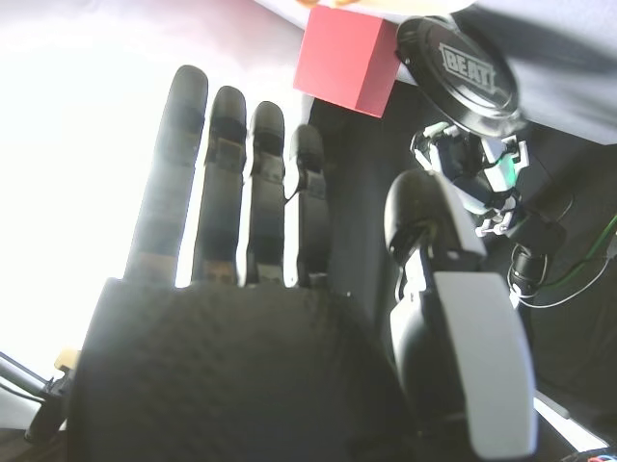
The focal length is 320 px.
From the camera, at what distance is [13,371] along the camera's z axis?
1.174ft

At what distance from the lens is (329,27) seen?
39.6cm

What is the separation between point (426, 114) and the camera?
0.876 m

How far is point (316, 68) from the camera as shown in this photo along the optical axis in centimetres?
41.3

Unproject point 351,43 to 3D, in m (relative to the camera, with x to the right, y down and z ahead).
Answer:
(0.040, -0.258, 0.389)

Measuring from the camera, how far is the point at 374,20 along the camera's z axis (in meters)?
0.372

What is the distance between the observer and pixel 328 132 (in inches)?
38.08

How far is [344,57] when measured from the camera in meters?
0.396

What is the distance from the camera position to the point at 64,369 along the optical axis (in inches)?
13.46

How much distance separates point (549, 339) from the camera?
2.806 ft
